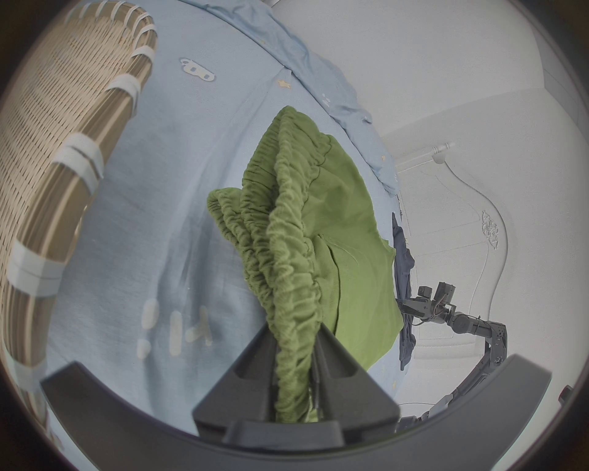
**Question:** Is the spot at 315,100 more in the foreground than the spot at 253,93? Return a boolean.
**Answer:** false

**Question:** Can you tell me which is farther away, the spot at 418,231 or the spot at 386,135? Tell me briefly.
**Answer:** Probably the spot at 386,135.

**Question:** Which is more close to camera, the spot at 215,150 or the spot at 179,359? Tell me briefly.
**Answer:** The spot at 179,359 is closest.

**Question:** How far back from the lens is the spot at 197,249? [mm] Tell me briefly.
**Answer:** Looks like 94 mm.

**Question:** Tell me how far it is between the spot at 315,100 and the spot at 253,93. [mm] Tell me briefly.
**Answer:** It comes to 271 mm.

